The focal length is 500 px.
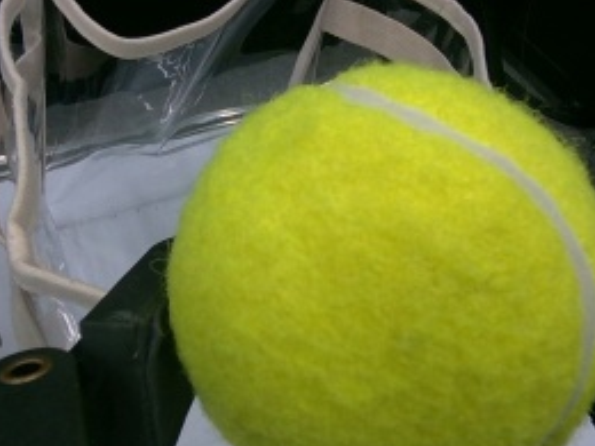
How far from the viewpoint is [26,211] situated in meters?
0.159

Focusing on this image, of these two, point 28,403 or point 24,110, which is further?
point 24,110

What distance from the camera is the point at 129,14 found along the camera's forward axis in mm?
1102

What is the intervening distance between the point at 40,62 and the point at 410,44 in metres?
0.225

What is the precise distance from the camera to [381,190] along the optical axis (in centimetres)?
5.0

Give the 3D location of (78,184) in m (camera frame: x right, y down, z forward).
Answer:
(-0.184, -0.033, 0.434)

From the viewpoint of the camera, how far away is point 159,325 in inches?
2.84

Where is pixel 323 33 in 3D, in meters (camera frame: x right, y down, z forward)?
(0.019, -0.134, 0.353)

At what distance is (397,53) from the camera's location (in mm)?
341

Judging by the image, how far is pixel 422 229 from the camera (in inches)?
1.90

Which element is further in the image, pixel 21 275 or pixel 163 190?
pixel 163 190

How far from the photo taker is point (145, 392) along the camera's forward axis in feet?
0.228

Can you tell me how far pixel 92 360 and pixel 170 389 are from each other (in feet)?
0.040

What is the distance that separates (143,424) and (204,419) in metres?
0.278

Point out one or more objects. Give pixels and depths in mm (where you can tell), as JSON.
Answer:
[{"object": "bag", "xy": [42, 156]}, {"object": "held tennis ball", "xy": [397, 289], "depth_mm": 50}]

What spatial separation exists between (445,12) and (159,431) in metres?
0.291

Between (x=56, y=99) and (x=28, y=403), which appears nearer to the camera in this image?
(x=28, y=403)

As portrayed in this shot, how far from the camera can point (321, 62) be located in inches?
14.62
